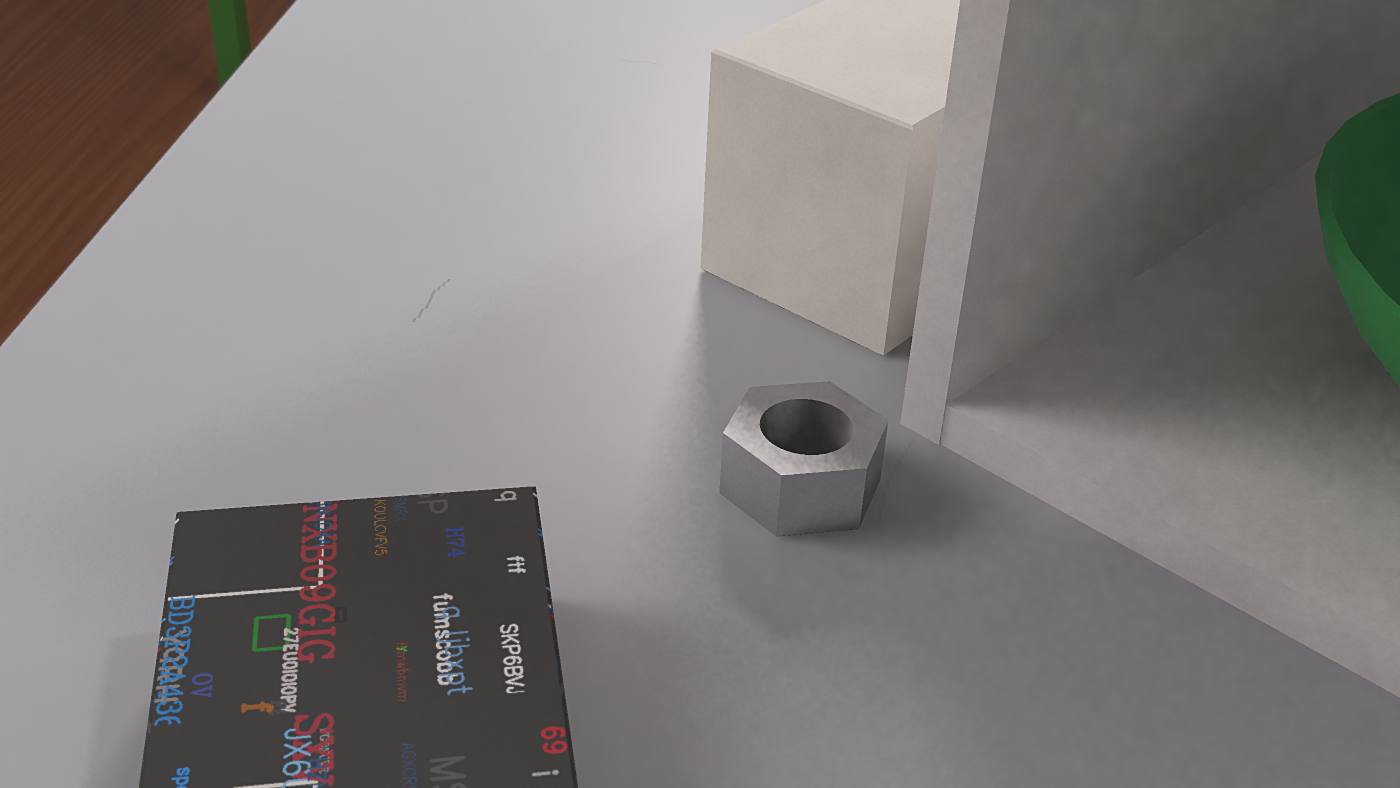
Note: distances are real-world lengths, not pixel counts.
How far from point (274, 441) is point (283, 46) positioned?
219 mm

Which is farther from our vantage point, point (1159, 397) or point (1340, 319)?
point (1340, 319)

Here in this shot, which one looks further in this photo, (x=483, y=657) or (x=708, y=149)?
(x=708, y=149)

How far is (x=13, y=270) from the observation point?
180.5 cm

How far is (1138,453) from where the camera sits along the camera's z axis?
36.3cm

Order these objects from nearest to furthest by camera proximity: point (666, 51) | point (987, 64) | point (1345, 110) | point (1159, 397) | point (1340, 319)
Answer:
point (987, 64)
point (1159, 397)
point (1340, 319)
point (1345, 110)
point (666, 51)

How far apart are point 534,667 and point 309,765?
0.132 feet

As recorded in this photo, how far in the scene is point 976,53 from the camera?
0.33 metres

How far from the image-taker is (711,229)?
431 mm

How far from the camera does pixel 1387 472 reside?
0.36m

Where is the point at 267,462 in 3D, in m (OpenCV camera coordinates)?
(-0.096, 0.015, 0.366)

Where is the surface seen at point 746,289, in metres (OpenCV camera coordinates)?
(0.012, -0.027, 0.432)

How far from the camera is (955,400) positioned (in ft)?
1.24

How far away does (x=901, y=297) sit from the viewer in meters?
0.40

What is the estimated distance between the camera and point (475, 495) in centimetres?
31.3

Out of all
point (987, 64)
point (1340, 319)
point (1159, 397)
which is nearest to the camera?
point (987, 64)

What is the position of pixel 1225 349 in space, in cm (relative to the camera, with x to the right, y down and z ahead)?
(12.8, -1.1, 39.9)

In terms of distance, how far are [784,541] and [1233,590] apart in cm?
9.3

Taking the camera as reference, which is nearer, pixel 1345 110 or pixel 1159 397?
pixel 1159 397

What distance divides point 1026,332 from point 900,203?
4.3 cm

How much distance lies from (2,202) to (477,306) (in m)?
1.70

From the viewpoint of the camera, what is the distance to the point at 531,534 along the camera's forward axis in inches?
11.98

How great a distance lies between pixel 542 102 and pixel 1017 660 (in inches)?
10.54
